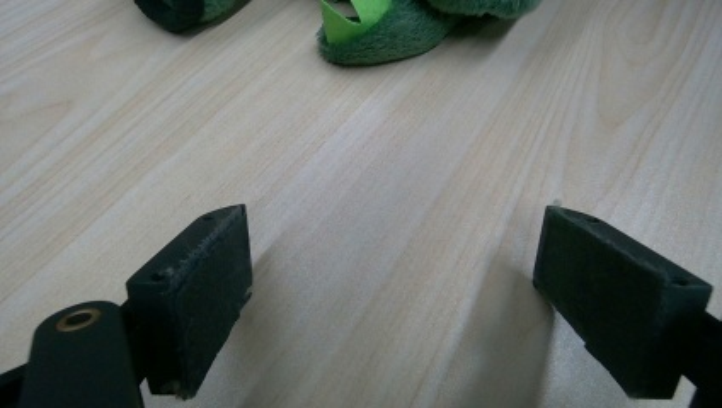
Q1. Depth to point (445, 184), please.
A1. 11.8 centimeters.

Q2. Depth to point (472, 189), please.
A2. 11.7 centimeters.

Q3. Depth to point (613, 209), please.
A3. 11.4 centimeters.

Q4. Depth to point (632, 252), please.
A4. 6.4 centimeters.

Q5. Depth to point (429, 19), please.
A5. 14.0 centimeters.

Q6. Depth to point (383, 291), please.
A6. 10.2 centimeters.

